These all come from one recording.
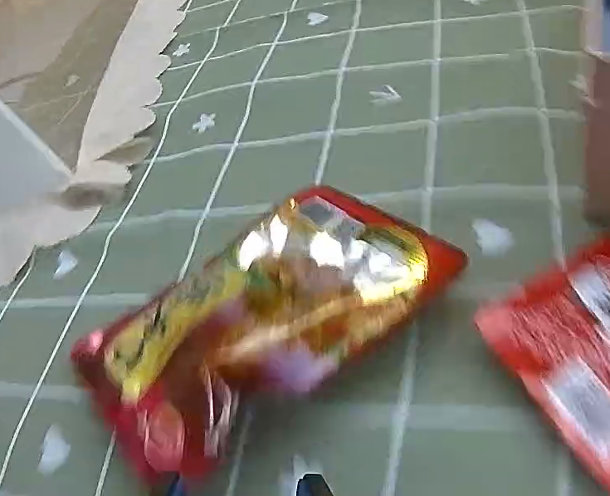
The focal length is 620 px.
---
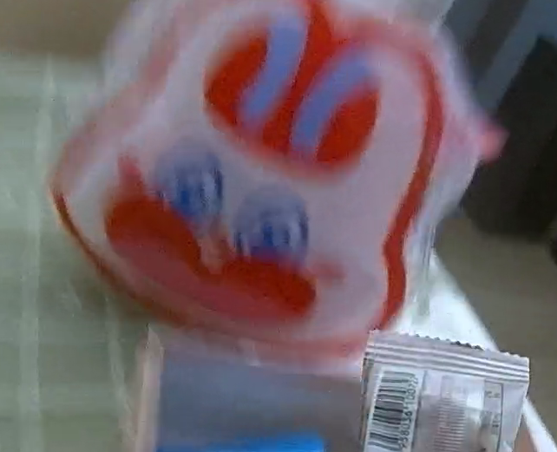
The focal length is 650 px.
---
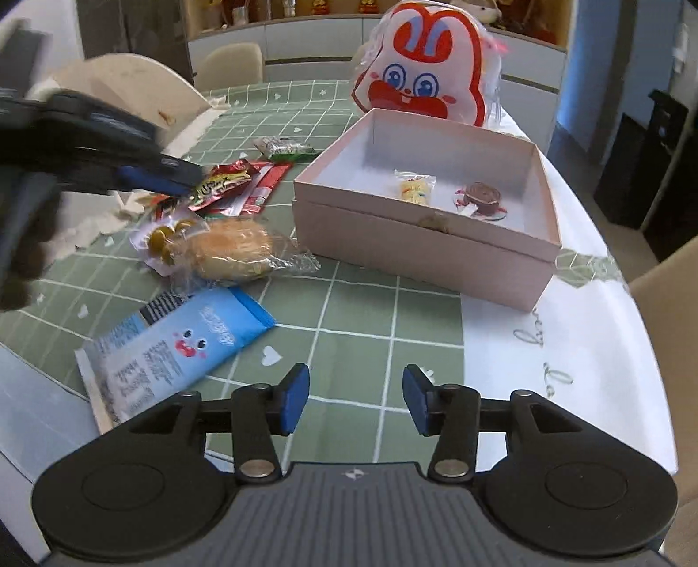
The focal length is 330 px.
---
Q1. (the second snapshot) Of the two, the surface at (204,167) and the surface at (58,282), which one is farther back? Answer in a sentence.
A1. The surface at (58,282) lies farther out.

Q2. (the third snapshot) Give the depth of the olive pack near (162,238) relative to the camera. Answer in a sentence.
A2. The camera is 272 mm from the olive pack near (162,238).

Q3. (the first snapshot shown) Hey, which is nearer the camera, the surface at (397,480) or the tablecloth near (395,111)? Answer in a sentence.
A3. That would be the surface at (397,480).

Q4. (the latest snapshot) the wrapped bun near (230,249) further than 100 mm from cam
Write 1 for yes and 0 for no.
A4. 1

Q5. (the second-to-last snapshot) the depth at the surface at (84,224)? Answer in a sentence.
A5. It's roughly 353 mm from the lens.

